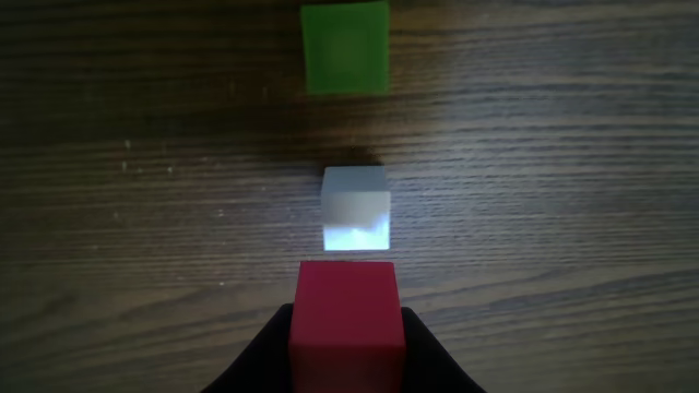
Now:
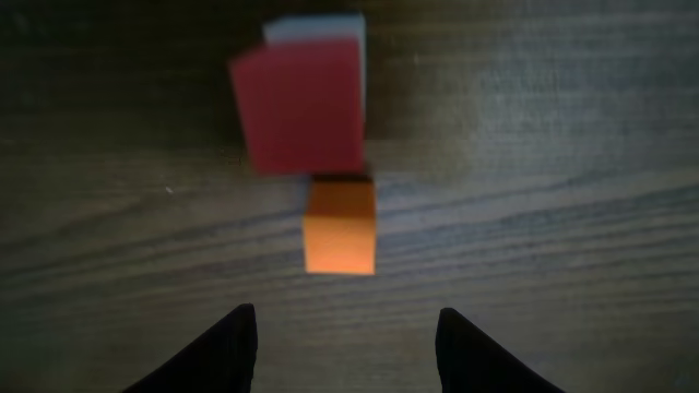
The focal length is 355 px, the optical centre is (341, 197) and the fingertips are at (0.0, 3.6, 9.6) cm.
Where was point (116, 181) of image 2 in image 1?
[177, 276]
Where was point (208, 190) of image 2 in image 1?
[254, 283]
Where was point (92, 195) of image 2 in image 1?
[155, 287]
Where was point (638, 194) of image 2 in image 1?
[594, 284]
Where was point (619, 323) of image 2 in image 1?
[590, 382]
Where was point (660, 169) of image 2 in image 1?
[608, 266]
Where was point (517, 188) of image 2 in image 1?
[501, 280]
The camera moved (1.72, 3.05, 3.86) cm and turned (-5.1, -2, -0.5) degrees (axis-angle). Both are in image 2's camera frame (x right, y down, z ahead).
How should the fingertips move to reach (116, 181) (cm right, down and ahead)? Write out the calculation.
Match in image 1: (177, 276)
Lens distortion: small
With the camera's turn undone = (177, 276) rotated by (5.1, 2, 0.5) degrees = (194, 241)
Parallax in x = 194 - 116 = 78 px
Pixels from centre = 194 - 341 = -147 px
Depth = (focal length · move right - pixels from centre · move ahead) / parallax = (355 · 1.72 - (-147) · 3.86) / 78 = (610.6 - (-567.42)) / 78 = 1178.02 / 78 = 15.1 cm
Right of the camera = (x - centre x) · depth / focal length = (116 - 341) · 15.1 / 355 = -9.6 cm
Down from the camera = (y - centre y) · depth / focal length = (181 - 197) · 15.1 / 355 = -0.7 cm
Offset = (right, down, depth) - fingertips = (-9.6, -0.7, 15.1) - (0.0, 3.6, 9.6) = (-9.6, -4.3, 5.5) cm
Between the fingers? no
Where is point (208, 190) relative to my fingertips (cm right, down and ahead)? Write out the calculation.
Match in image 1: (254, 283)
Lens distortion: small
With the camera's turn undone = (254, 283) rotated by (5.1, 2, 0.5) degrees = (268, 249)
Parallax in x = 268 - 208 = 60 px
Pixels from centre = 268 - 341 = -73 px
Depth = (focal length · move right - pixels from centre · move ahead) / parallax = (355 · 1.72 - (-73) · 3.86) / 60 = (610.6 - (-281.78)) / 60 = 892.38 / 60 = 14.9 cm
Right of the camera = (x - centre x) · depth / focal length = (208 - 341) · 14.9 / 355 = -5.6 cm
Down from the camera = (y - centre y) · depth / focal length = (190 - 197) · 14.9 / 355 = -0.3 cm
Offset = (right, down, depth) - fingertips = (-5.6, -0.3, 14.9) - (0.0, 3.6, 9.6) = (-5.6, -3.9, 5.3) cm
Between the fingers? no
